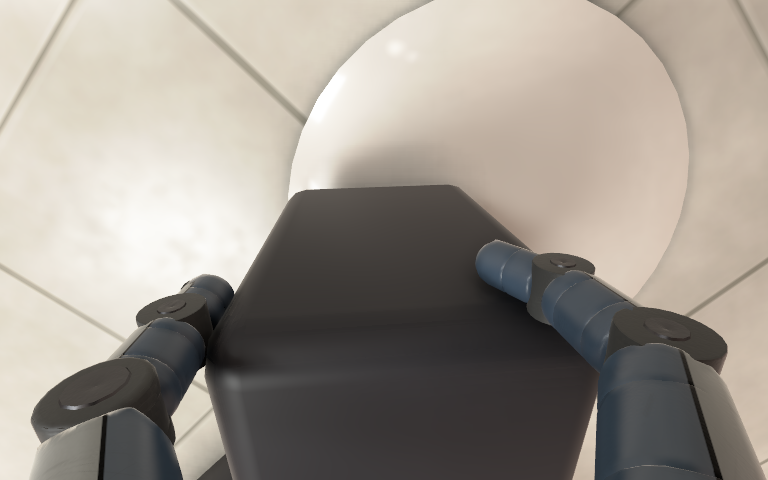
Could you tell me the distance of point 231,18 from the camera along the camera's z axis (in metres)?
0.27

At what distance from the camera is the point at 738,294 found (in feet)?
1.23

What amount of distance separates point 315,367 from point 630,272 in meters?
0.35

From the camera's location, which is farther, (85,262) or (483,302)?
(85,262)

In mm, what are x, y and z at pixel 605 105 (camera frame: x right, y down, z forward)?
(173, -105, 275)

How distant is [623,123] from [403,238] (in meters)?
0.24

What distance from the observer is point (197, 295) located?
111 mm

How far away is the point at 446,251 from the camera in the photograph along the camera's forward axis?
0.478ft

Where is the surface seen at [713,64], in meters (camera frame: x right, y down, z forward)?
(0.272, -0.145, 0.290)

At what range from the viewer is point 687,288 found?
14.57 inches

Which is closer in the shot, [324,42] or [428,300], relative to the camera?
[428,300]

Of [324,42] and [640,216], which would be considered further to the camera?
[640,216]

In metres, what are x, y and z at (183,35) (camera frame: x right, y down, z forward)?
(-0.153, -0.156, 0.269)

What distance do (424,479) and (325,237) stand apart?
0.10 m

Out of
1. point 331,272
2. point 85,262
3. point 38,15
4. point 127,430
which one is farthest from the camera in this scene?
point 85,262

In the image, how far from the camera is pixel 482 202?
11.74 inches

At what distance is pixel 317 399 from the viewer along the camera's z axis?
10.1cm

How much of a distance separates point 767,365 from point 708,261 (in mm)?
182

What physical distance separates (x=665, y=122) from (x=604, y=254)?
0.388 ft

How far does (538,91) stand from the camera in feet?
0.88

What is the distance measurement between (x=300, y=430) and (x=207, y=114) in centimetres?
27.3

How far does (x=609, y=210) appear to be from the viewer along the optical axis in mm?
307

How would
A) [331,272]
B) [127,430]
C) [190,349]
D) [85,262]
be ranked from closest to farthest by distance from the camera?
[127,430]
[190,349]
[331,272]
[85,262]
